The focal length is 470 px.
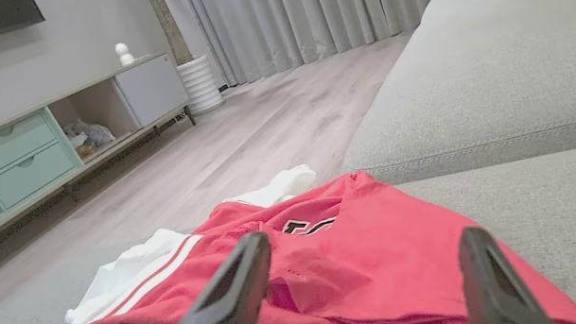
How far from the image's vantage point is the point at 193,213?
67.10 inches

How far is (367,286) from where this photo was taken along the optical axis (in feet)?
0.780

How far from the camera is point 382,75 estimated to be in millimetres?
2488

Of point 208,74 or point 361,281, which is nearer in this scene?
point 361,281

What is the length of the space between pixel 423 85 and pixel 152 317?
1.743ft

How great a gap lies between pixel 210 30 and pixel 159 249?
379.8 centimetres

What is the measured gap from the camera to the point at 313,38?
12.267 feet

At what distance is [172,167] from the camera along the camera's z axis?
2414 mm

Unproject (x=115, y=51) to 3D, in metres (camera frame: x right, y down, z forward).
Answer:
(-1.058, -0.680, 3.185)

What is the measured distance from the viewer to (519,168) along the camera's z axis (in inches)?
14.02

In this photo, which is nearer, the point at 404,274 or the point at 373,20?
the point at 404,274

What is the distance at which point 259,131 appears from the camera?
7.870 feet

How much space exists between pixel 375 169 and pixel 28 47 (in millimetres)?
2631

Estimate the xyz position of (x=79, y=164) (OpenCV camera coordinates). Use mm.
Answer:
(-977, 22, 2393)

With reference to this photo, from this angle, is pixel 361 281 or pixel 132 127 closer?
pixel 361 281

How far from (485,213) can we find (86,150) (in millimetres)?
2592

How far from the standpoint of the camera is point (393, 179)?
0.568 meters
